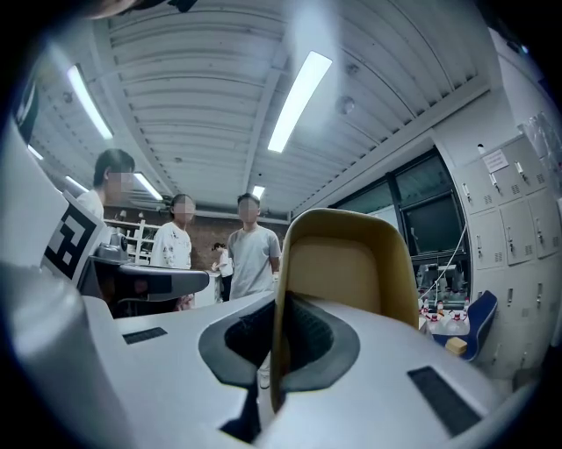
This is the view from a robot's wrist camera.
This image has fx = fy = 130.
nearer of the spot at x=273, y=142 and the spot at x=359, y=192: spot at x=273, y=142
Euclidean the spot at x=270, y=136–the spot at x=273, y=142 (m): 0.5
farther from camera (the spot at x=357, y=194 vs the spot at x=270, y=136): spot at x=357, y=194
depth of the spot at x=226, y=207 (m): 5.0
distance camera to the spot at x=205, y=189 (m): 3.8
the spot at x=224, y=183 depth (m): 3.6
